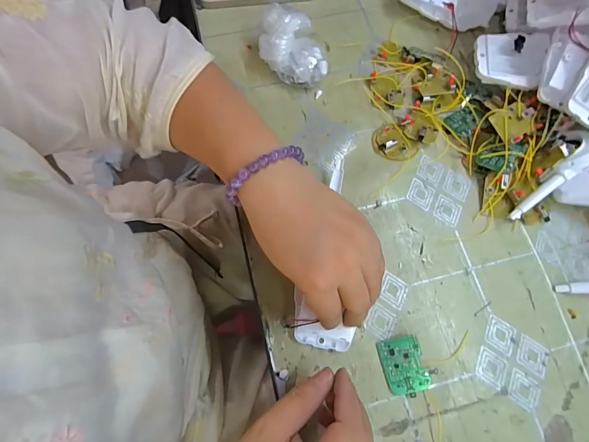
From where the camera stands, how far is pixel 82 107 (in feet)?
0.82

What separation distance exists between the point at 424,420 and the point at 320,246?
18.0 cm

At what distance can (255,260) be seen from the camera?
0.32 metres

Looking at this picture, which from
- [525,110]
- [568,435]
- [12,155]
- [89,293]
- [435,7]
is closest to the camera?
[12,155]

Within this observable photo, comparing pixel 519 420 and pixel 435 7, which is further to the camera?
pixel 435 7

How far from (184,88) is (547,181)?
1.090 ft

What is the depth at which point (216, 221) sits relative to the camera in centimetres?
45.3

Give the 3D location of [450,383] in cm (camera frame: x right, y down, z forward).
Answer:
(13.1, 13.6, 28.8)

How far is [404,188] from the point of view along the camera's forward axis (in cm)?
34.4

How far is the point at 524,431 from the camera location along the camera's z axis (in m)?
0.28

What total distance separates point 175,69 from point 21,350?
0.684 feet

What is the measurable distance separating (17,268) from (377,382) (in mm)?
271

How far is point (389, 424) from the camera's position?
27.8 centimetres

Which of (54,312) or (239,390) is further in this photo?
(239,390)

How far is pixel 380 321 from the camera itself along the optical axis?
0.996 feet

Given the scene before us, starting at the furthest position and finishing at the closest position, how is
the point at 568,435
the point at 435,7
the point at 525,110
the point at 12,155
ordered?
the point at 435,7 → the point at 525,110 → the point at 568,435 → the point at 12,155

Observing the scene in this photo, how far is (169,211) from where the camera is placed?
450mm

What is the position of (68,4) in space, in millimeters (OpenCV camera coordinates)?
(-163, -156, 245)

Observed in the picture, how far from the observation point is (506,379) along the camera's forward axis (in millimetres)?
291

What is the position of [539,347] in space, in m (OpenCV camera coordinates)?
(0.213, 0.110, 0.298)

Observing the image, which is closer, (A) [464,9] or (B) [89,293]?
(B) [89,293]

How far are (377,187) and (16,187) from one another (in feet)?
0.97

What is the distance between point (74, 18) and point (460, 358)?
40.2cm
